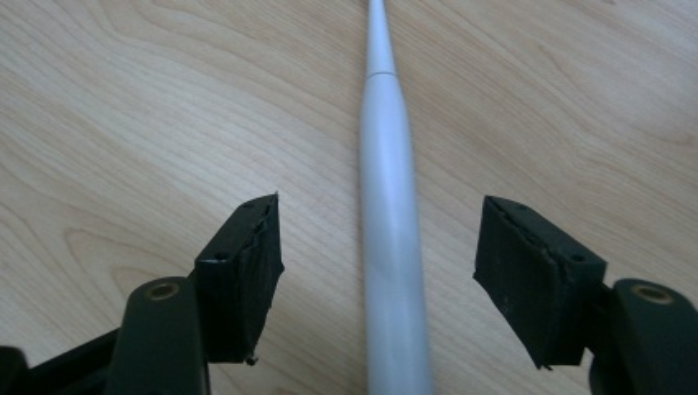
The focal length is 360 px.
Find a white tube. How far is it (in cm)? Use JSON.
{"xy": [395, 308], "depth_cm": 14.2}
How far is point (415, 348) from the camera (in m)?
0.139
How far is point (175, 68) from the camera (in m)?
0.183
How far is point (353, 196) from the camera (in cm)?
17.2
